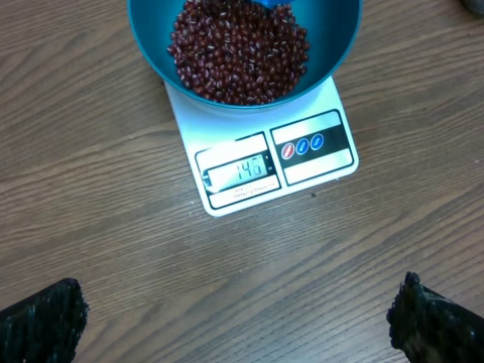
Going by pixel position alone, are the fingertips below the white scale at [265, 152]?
yes
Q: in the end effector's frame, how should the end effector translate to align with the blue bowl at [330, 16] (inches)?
right by 2.8, up by 3.0
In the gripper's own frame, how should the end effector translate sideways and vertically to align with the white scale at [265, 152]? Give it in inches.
right by 0.8, down by 1.4
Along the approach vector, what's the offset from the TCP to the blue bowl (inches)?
9.3
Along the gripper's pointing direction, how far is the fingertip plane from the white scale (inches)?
8.4
